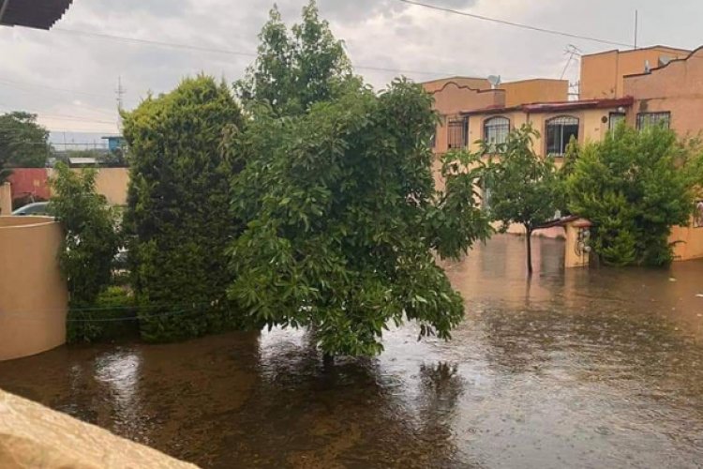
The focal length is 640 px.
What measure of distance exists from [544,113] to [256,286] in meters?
20.8

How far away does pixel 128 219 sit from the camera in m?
10.3

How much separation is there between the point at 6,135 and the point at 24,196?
704 cm

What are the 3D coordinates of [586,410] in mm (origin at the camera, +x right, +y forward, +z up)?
(2766, 7488, -2070)

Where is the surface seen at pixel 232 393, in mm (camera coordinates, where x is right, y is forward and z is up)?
(-1518, 8141, -2034)

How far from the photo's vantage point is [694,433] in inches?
271

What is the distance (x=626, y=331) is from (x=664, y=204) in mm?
8069

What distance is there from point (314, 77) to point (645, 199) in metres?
12.0

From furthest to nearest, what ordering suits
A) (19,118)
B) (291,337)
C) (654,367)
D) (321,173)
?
(19,118), (291,337), (654,367), (321,173)

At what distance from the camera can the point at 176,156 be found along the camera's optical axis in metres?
10.0

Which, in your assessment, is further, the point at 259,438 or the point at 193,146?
the point at 193,146

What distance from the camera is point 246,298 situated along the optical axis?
25.0ft

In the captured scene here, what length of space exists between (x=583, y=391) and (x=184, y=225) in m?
6.36

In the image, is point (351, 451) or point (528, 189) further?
point (528, 189)

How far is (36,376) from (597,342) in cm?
853

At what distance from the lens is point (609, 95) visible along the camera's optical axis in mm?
29078

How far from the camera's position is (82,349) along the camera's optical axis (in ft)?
33.0

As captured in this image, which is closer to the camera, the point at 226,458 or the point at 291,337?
the point at 226,458

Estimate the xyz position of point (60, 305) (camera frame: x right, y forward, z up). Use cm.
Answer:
(-467, 1020, -114)

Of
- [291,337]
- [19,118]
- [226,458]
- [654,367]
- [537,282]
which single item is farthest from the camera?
[19,118]

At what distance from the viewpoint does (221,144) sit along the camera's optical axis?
9625 mm

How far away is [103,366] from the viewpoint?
9.21 metres

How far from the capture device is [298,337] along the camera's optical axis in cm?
1089
